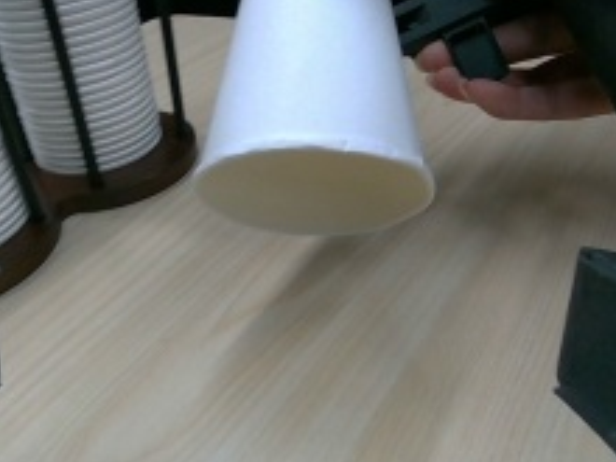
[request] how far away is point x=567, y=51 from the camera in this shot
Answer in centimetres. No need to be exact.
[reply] Roughly 27 centimetres.
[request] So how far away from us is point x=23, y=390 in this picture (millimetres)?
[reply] Roughly 209 millimetres.
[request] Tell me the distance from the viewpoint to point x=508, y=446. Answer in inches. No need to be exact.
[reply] Roughly 7 inches.
